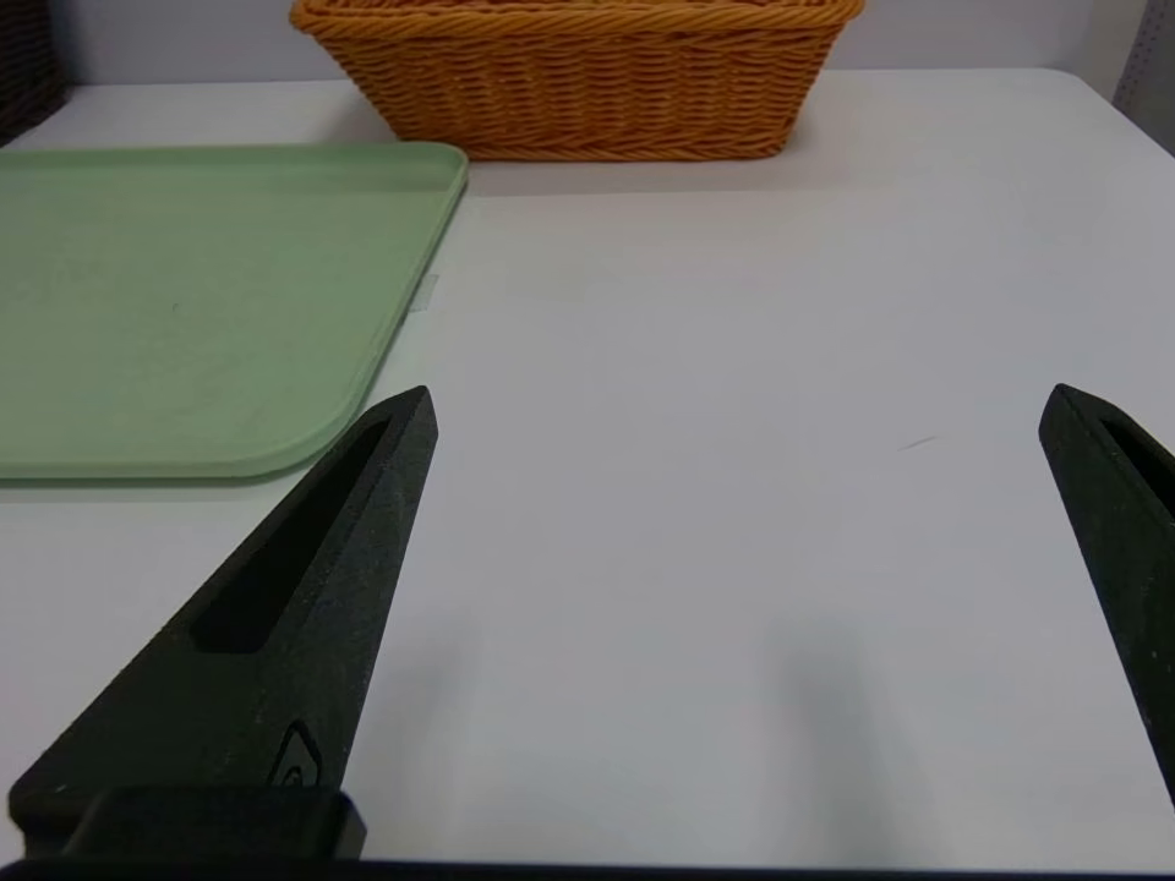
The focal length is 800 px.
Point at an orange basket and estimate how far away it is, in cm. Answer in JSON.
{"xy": [608, 81], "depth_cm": 41.2}
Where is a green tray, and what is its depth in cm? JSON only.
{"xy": [147, 297], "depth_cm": 34.8}
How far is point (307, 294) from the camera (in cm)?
34.8
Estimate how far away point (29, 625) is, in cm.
22.2
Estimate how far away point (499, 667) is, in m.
0.21
